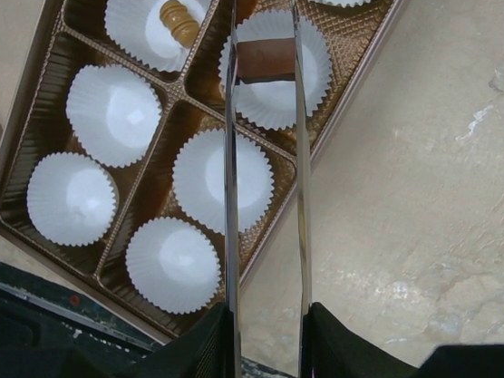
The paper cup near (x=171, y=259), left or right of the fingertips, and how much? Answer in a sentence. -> My estimate is 7.8 centimeters to the left.
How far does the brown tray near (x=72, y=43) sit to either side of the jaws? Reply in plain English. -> 13.7 centimeters to the left to line up with the brown tray.
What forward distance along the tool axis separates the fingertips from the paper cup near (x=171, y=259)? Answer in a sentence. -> I'd say 12.0 centimeters.
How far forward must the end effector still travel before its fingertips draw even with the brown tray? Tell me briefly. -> Approximately 19.8 centimeters.
